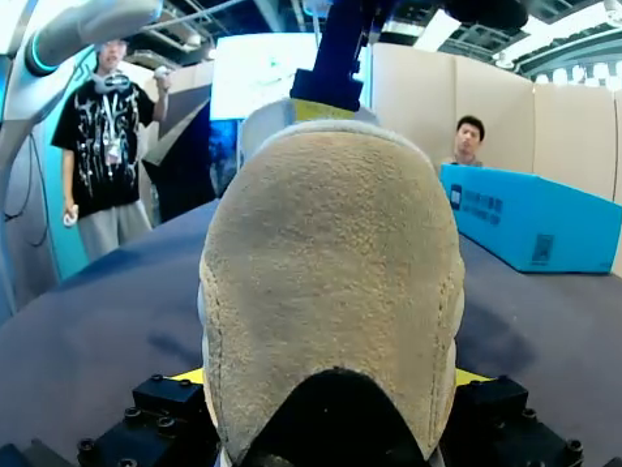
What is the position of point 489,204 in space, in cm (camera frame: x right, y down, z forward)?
(30.5, -5.9, 40.1)

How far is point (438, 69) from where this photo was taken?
1.661 meters

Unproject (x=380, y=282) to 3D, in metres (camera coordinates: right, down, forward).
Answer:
(0.016, 0.011, 0.061)

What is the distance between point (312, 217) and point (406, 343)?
3.8 cm

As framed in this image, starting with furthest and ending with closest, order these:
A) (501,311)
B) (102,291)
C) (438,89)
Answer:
(438,89), (102,291), (501,311)

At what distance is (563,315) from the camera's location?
0.629 ft

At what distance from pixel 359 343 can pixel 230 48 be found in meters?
2.069

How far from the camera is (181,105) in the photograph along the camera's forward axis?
2.125 m

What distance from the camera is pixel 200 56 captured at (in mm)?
2350

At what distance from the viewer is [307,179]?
0.065 m

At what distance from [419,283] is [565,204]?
409mm

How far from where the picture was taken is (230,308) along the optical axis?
6.6 cm

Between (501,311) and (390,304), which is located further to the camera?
(501,311)

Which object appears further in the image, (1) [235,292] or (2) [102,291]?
(2) [102,291]

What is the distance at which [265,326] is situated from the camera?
0.061 m

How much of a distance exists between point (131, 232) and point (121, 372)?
1.279m

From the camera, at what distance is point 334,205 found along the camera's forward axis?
6.4cm

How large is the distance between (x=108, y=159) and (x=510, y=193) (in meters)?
1.373

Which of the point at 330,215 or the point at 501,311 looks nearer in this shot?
the point at 330,215

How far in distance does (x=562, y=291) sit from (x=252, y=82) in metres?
1.909

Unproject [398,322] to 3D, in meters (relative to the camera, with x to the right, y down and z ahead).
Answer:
(0.020, 0.021, 0.060)

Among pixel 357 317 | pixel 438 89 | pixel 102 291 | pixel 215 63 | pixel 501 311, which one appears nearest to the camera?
pixel 357 317

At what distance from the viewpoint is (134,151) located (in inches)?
43.39
